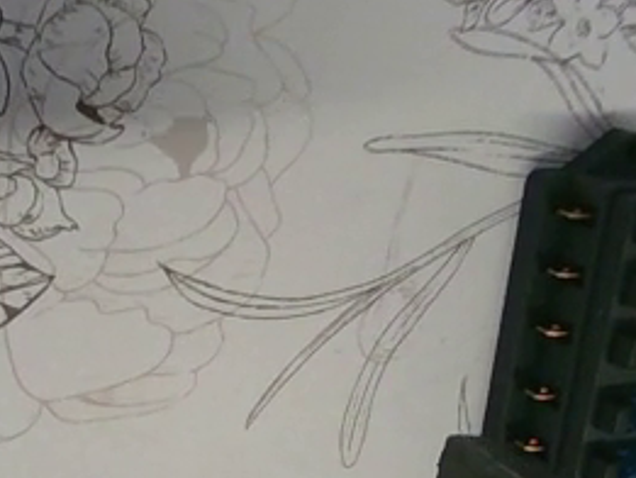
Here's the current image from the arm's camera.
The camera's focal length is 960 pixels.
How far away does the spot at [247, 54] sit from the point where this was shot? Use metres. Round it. 0.21 m.
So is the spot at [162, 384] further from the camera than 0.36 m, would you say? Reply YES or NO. NO.
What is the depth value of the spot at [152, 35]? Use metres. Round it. 0.20 m.
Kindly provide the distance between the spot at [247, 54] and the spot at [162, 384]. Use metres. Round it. 0.08 m.
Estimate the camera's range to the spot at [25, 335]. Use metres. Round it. 0.20 m.
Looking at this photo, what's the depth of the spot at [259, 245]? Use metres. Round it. 0.22 m.
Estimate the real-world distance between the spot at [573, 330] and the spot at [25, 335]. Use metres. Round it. 0.14 m.
